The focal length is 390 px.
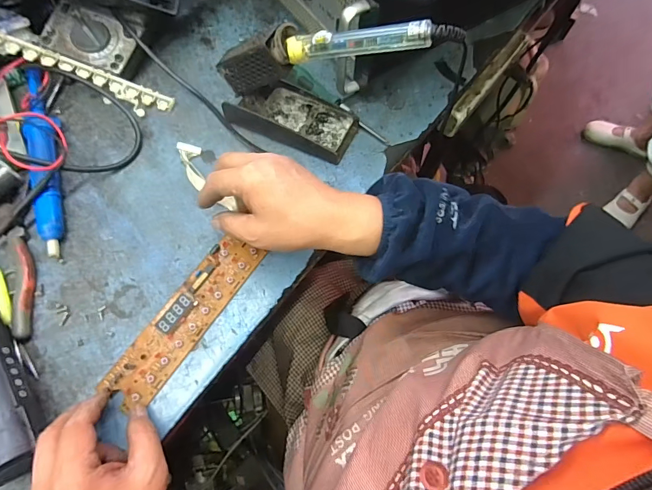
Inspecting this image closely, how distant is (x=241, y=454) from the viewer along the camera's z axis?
105.2 centimetres

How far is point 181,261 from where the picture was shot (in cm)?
44.0

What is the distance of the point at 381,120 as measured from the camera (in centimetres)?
53.1

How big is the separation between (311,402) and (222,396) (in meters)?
0.722

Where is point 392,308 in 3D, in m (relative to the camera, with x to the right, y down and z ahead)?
(0.091, 0.086, 0.533)

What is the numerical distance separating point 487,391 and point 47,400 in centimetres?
39.7

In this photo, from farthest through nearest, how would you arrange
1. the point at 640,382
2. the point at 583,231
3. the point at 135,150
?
the point at 135,150
the point at 583,231
the point at 640,382

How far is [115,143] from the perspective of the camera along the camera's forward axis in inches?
20.06

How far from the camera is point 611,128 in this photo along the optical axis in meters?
1.537

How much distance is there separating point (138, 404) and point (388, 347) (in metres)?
0.244

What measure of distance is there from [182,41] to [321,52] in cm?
30.0

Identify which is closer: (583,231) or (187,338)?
(583,231)

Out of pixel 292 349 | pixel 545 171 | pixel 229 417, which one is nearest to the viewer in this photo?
pixel 292 349

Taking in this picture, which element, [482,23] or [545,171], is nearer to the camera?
[482,23]

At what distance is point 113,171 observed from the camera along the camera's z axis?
0.490m

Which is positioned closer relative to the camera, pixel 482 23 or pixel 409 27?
pixel 409 27

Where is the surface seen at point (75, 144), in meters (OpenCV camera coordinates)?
(-0.322, -0.128, 0.504)

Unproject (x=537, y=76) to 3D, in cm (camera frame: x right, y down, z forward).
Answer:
(74.6, -59.5, 138.5)

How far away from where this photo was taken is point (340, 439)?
33.9cm

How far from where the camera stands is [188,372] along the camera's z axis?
1.282ft

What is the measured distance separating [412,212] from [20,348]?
40.7cm

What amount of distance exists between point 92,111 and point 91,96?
27mm

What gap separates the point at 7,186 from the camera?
45.2 centimetres
